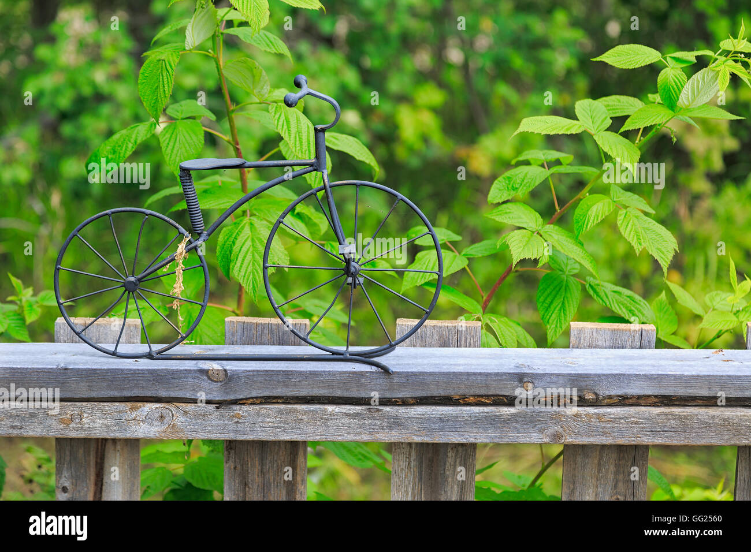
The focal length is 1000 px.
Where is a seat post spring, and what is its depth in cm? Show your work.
Pixel: (192, 202)
Edge pixels: (184, 170), (200, 234)
Apparent size = √((200 − 184)² + (234 − 170)²) = 66 px
True size ≈ 6.1 cm
Distance = focal length × true size ÷ apparent size = 1000 × 6.1 ÷ 66 = 92.4 cm
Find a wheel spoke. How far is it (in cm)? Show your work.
Pixel: (395, 247)
Edge pixels: (360, 265), (428, 232)
Apparent size = √((428 − 360)² + (265 − 232)²) = 76 px
True size ≈ 7.2 cm
Distance = focal length × true size ÷ apparent size = 1000 × 7.2 ÷ 76 = 94.7 cm
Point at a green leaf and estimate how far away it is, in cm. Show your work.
Pixel: (549, 125)
Edge pixels: (519, 125), (583, 127)
Apparent size = √((583 − 519)² + (127 − 125)²) = 64 px
True size ≈ 6.5 cm
Distance = focal length × true size ÷ apparent size = 1000 × 6.5 ÷ 64 = 101.6 cm
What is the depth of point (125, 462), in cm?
95.1
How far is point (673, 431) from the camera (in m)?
0.913
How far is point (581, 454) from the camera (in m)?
0.948
